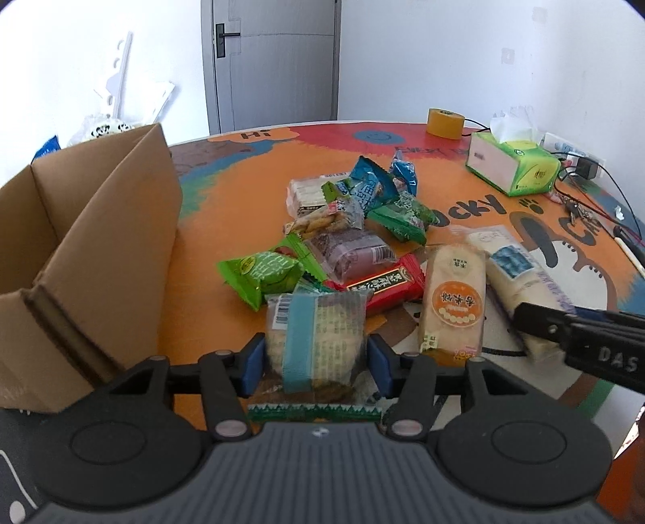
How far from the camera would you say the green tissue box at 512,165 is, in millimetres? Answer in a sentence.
Relative to the camera, the green tissue box at 512,165 sits at a depth of 297 millimetres.
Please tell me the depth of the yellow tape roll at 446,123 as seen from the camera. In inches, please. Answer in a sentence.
The estimated depth of the yellow tape roll at 446,123 from the camera is 19.4 inches.
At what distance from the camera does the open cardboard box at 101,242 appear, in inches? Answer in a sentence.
Measured from the camera, the open cardboard box at 101,242 is 3.8 inches away.
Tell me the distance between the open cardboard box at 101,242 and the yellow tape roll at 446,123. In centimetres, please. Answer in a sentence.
The distance from the open cardboard box at 101,242 to the yellow tape roll at 446,123 is 58.4 centimetres.
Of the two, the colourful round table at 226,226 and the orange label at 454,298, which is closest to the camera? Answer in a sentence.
Weighing the colourful round table at 226,226 against the orange label at 454,298 for camera distance, the nearer is the orange label.
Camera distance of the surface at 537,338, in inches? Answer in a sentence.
The distance from the camera to the surface at 537,338 is 5.5 inches.
